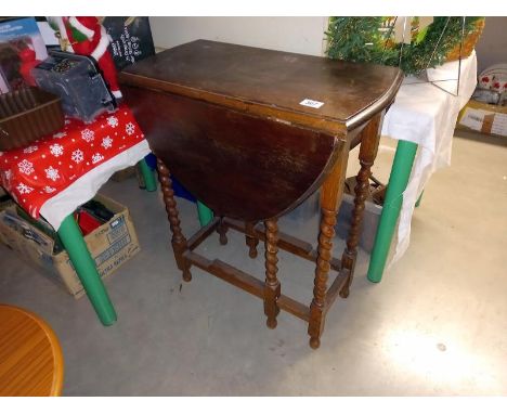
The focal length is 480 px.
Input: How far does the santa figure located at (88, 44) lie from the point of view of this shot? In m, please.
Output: 1.725 metres
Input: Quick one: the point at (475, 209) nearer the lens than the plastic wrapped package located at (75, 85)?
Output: No
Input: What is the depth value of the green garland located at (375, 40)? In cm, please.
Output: 154.7 centimetres
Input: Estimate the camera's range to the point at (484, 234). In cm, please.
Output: 218.4 centimetres
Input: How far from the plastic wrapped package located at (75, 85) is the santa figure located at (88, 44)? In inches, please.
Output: 11.0 inches
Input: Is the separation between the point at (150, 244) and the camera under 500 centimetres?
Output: Yes
